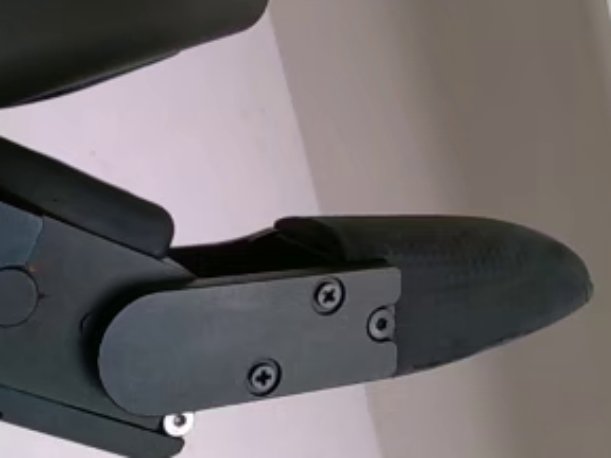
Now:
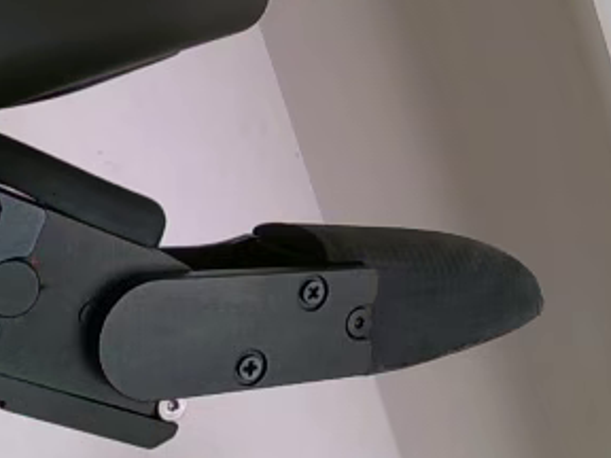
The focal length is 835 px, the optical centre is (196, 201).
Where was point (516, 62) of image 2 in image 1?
[522, 61]
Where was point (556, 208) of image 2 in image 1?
[550, 211]
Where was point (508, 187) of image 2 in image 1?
[503, 186]
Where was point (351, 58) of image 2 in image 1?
[354, 44]
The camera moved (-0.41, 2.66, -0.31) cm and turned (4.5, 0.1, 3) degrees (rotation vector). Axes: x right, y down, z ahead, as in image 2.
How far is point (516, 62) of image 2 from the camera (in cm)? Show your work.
Same point in image 1: (522, 61)
Lens distortion: small
With the camera's turn undone = (522, 61) rotated by (-4.5, -0.1, -3) degrees = (511, 111)
Shift in y = 111 - 62 = 49 px
Pixels from centre = 111 - 201 = -90 px
Depth = (focal length × move down - pixels from centre × move ahead) / shift = (835 × 2.66 - (-90) × (-0.31)) / 49 = (2221.1 - 27.9) / 49 = 2193.2 / 49 = 44.8 cm
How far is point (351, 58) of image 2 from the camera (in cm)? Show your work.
Same point in image 1: (354, 44)
Lens distortion: small
With the camera's turn undone = (354, 44) rotated by (-4.5, -0.1, -3) degrees = (344, 103)
Shift in y = 103 - 58 = 45 px
Pixels from centre = 103 - 201 = -98 px
Depth = (focal length × move down - pixels from centre × move ahead) / shift = (835 × 2.66 - (-98) × (-0.31)) / 45 = (2221.1 - 30.38) / 45 = 2190.72 / 45 = 48.7 cm
